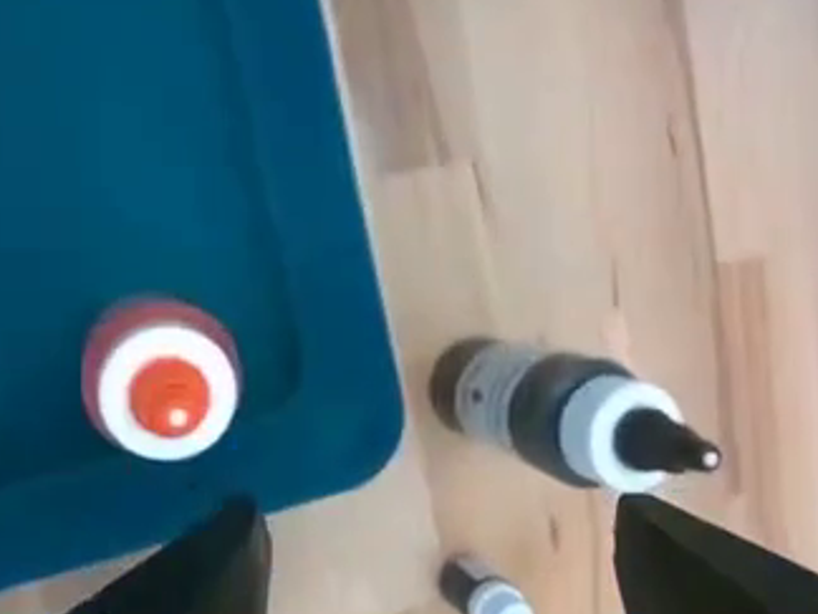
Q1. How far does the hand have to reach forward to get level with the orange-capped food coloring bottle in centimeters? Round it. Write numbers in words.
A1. five centimetres

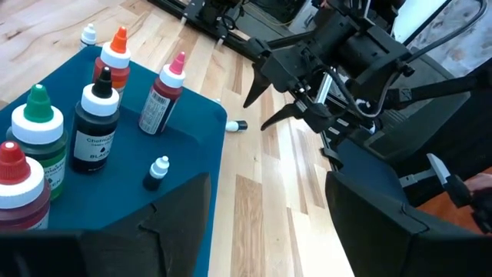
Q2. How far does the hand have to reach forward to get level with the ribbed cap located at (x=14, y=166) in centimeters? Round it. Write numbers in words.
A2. two centimetres

